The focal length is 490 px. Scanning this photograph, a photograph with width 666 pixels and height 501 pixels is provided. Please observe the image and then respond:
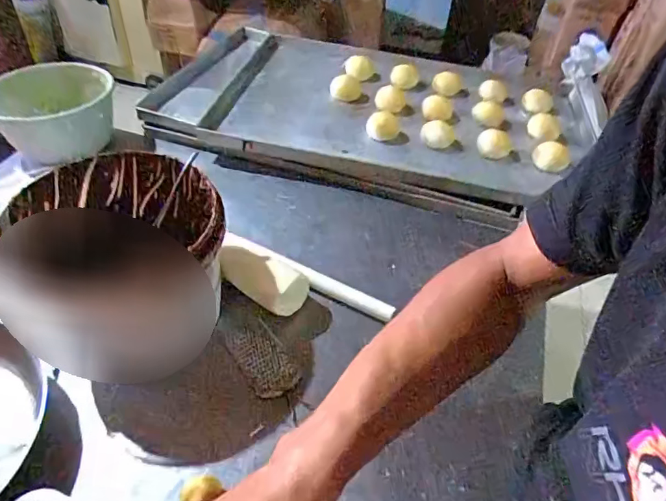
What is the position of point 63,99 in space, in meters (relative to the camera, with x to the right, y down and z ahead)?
(-0.487, -0.272, 0.882)

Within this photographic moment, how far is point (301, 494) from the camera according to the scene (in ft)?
0.85

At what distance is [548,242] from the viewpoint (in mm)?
320

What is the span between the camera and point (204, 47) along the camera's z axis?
8.447 feet

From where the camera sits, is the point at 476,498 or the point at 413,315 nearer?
the point at 413,315

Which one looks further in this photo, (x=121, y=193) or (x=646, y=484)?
(x=121, y=193)

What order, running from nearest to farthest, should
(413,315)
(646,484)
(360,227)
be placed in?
(646,484), (413,315), (360,227)

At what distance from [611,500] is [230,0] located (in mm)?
2476

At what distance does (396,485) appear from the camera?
19.88 inches

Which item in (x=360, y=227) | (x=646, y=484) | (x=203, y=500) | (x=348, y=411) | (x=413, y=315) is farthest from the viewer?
(x=360, y=227)

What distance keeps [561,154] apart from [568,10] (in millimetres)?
1611

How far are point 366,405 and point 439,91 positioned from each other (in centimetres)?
86.4

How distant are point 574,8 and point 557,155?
5.217 ft

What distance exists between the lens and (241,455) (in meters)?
0.52

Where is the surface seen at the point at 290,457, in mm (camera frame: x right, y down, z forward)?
(-24, 115, 278)

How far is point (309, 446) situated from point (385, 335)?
100 mm

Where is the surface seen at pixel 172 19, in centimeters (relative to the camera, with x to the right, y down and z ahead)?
(-79.5, -114.5, 239.5)

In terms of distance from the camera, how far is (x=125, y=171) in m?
0.62

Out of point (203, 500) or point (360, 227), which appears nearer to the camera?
point (203, 500)

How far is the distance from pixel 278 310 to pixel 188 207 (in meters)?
0.19

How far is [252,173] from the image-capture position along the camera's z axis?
0.84 m

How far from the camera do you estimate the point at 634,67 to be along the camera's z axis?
67.19 inches

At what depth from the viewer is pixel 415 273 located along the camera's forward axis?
0.75m
